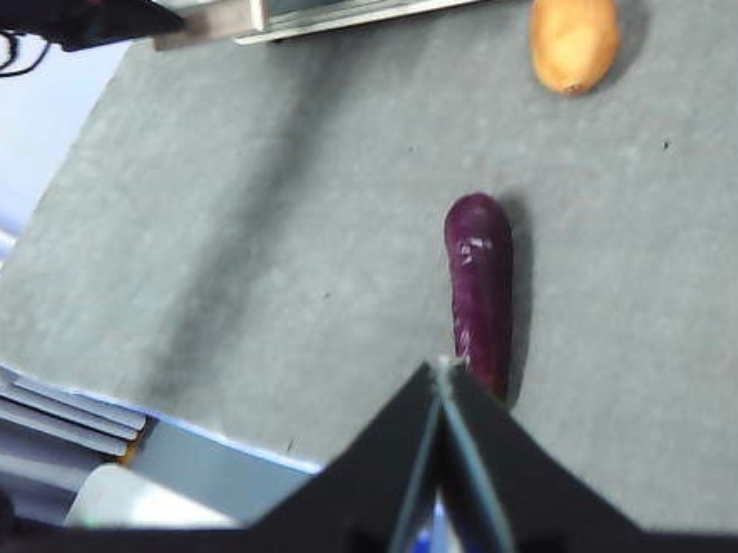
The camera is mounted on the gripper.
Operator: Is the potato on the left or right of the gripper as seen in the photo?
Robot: Right
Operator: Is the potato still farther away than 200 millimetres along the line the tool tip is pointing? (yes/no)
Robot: Yes
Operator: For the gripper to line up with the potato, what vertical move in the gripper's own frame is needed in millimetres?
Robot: 18 millimetres up
